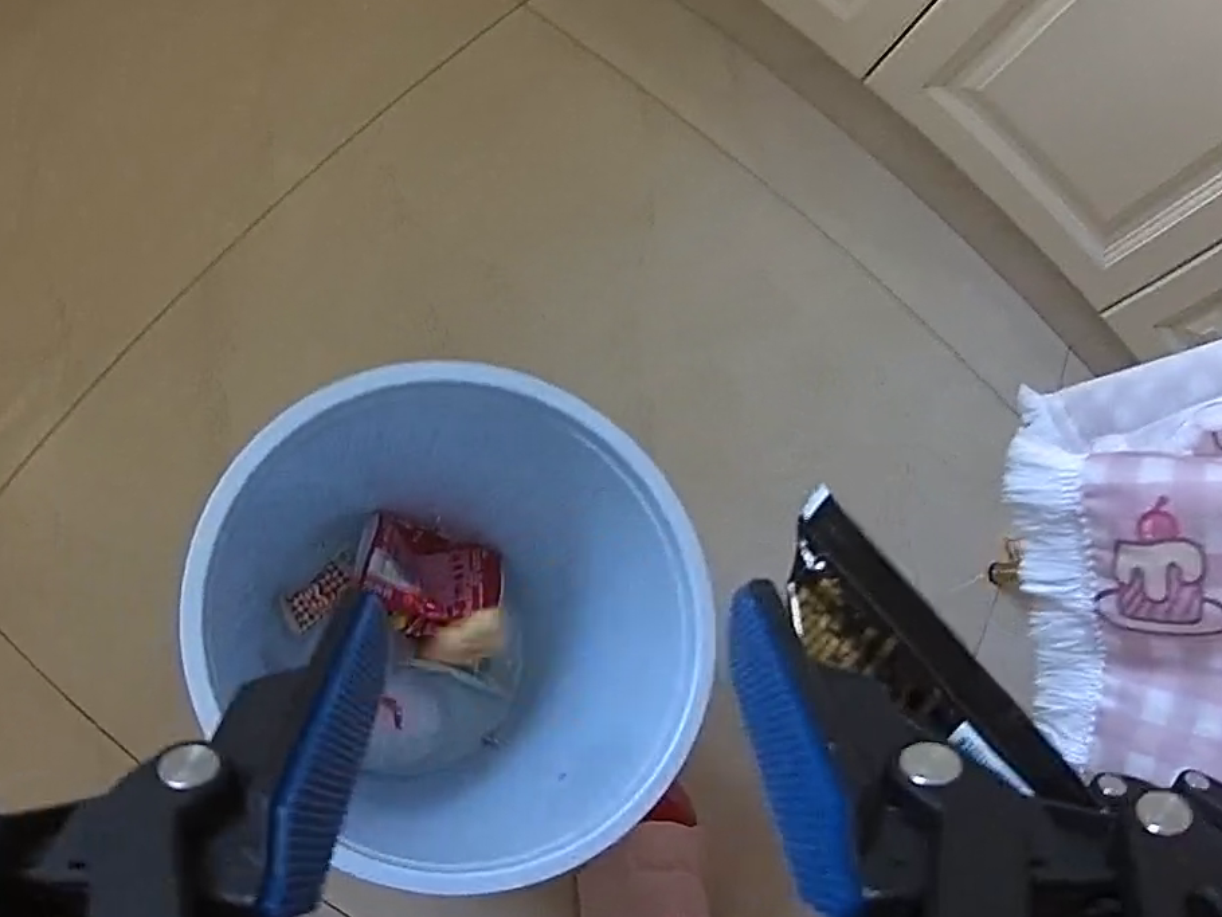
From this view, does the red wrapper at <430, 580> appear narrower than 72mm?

no

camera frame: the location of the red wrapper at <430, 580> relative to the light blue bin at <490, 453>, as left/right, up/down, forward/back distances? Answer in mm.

49 to the left, 93 down and 97 forward

